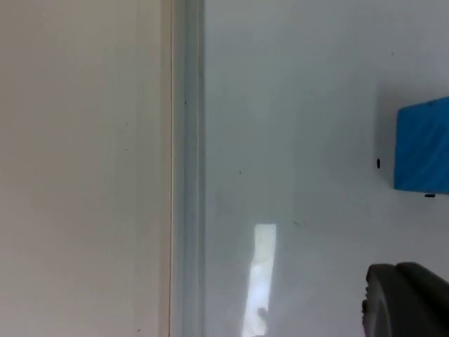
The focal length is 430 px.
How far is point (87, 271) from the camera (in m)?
0.214
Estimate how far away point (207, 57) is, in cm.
24.0
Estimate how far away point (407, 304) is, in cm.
9.4
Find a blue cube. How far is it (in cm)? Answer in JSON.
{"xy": [424, 146], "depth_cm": 23.9}
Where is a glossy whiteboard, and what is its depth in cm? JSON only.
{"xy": [294, 140], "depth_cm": 25.1}
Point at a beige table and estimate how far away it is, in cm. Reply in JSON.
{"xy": [76, 169], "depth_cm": 21.6}
